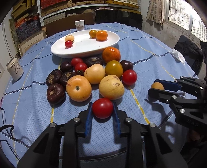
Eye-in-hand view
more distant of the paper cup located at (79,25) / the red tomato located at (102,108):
the paper cup
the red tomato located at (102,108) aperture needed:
3.0 cm
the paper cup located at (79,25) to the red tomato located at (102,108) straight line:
55.5 cm
